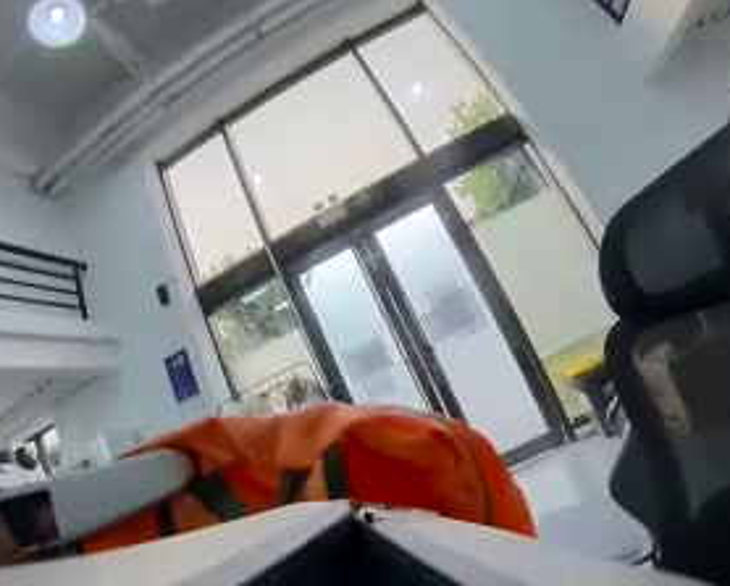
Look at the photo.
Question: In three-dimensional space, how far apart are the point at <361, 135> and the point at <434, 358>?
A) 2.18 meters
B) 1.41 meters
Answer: A

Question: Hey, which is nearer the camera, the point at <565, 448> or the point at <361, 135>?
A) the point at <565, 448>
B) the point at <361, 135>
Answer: A

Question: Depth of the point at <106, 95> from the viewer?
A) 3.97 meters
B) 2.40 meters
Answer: A

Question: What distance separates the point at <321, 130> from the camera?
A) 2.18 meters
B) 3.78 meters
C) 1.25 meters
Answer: B

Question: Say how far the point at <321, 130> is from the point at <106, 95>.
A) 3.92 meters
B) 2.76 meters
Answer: B

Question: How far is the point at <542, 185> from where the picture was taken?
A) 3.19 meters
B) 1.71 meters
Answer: A

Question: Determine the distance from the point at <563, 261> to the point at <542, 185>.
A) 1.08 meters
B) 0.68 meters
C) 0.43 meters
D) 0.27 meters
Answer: B

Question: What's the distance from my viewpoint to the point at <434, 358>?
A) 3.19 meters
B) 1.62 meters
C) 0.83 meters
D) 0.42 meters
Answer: A

